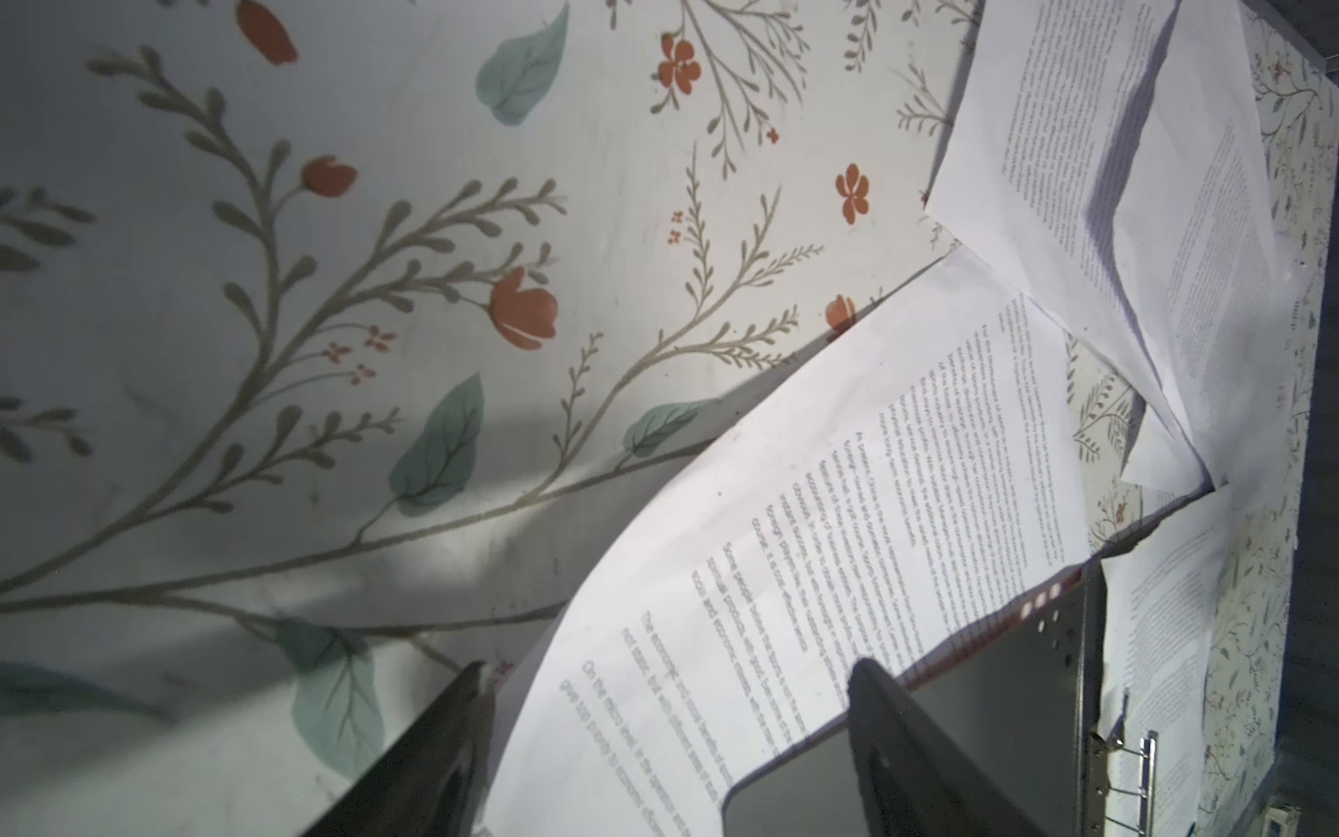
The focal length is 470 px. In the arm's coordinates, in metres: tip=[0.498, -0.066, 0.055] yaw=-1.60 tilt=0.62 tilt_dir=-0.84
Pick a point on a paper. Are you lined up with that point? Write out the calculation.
Paper: pixel (881, 507)
Going straight down, the gripper lands at: (602, 615)
Error right in the image ≈ 0.113 m
Error up in the image ≈ 0.014 m
Image right, in the arm's axes = (cos(yaw), sin(yaw)) = (cos(-1.60), sin(-1.60)) = (-0.029, -1.000)
Image up, in the arm's axes = (-sin(yaw), cos(yaw)) = (1.000, -0.029)
Move = error right × image right + error up × image up = 0.113 × (-0.029, -1.000) + 0.014 × (1.000, -0.029) = (0.011, -0.113) m
Goal = tip + move = (0.498, -0.066) + (0.011, -0.113) = (0.509, -0.179) m
Distance to move = √(0.011² + (-0.113)²) = 0.114 m
Lined up (within 0.02 m)? 0.114 ≥ 0.02, so no
